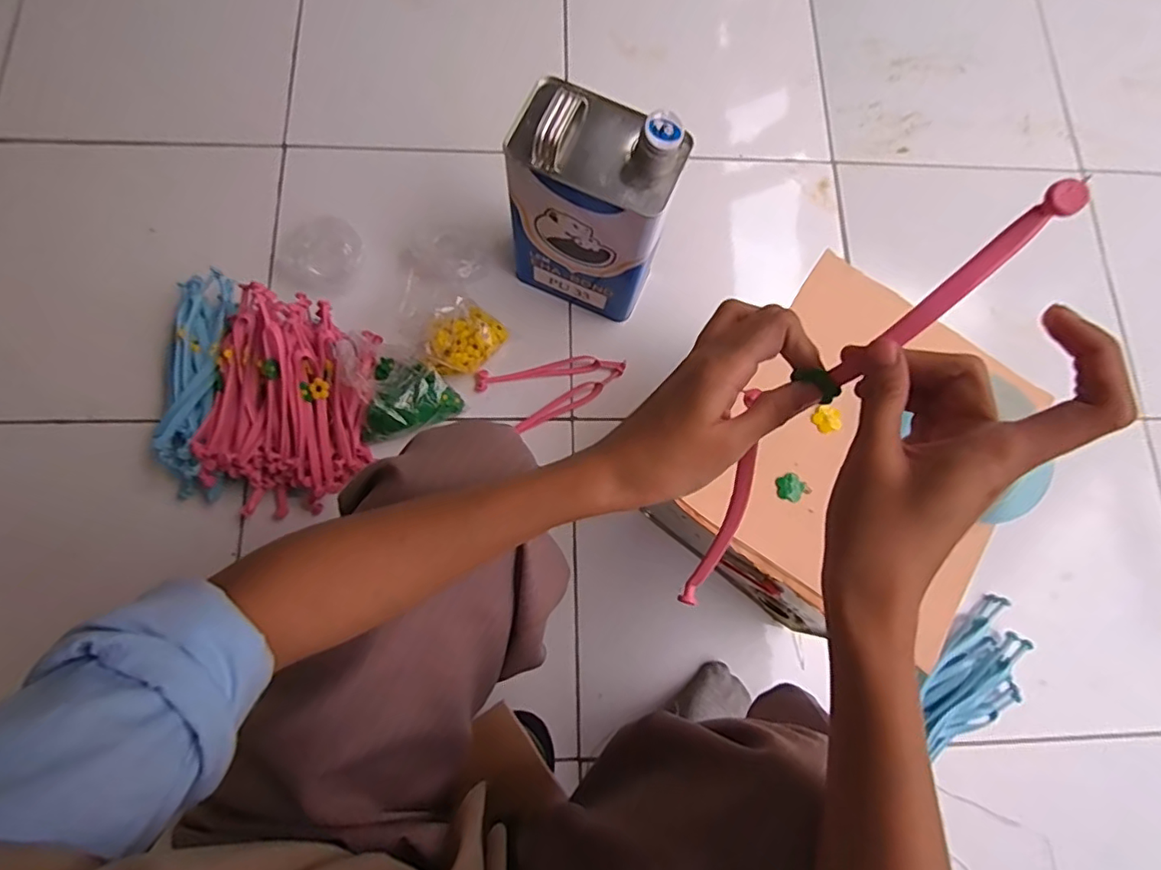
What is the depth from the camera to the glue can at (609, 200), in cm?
64.7
